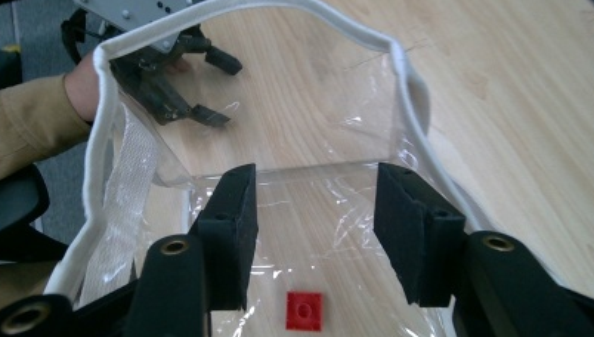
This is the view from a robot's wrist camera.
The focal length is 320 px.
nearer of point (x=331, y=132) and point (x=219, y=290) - point (x=219, y=290)
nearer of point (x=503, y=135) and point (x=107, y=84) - point (x=107, y=84)
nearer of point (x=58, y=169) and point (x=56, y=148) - point (x=56, y=148)
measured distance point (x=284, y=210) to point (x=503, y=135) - 0.246 metres
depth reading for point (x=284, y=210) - 0.331 metres
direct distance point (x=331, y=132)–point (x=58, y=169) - 1.113 metres
